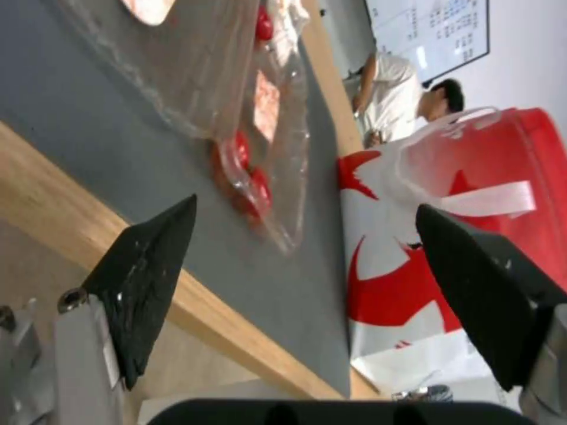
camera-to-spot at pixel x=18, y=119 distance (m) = 0.11
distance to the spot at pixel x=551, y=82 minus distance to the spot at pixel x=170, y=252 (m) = 2.54
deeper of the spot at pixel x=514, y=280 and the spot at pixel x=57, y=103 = spot at pixel x=57, y=103
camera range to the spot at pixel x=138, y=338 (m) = 0.08
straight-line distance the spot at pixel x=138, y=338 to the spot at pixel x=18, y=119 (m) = 0.08
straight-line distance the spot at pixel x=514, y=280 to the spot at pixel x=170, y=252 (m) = 0.11
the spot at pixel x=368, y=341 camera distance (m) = 0.38
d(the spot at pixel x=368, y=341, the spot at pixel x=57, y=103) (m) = 0.38
